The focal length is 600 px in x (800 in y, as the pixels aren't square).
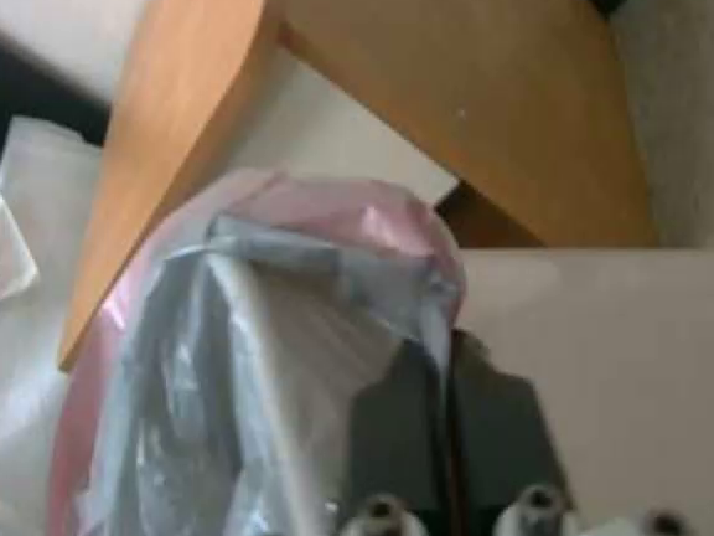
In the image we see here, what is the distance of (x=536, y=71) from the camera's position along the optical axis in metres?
0.535

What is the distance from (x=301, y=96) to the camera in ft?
1.185

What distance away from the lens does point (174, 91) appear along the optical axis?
0.454 metres

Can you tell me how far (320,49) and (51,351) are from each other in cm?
44.5

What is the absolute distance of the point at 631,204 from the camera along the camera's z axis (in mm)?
577

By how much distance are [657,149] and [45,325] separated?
65.9 cm

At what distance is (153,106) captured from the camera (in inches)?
19.97

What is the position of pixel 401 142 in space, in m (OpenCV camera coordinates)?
(0.029, -0.060, 0.389)

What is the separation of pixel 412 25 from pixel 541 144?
0.143 metres

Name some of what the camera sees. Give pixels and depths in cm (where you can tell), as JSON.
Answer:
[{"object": "cream trash can", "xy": [663, 384]}, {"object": "table", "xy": [389, 49], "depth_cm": 38.7}]

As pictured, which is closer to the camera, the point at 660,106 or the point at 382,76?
the point at 382,76

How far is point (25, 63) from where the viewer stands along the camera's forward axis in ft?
2.536

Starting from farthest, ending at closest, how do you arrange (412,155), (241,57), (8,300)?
(8,300) > (412,155) > (241,57)

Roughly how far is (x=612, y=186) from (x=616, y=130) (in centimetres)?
8.2

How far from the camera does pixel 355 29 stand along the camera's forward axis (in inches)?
14.54

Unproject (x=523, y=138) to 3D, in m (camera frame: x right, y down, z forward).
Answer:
(0.132, -0.076, 0.473)

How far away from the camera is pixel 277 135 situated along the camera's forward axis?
38.3cm

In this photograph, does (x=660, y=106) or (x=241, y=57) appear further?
(x=660, y=106)
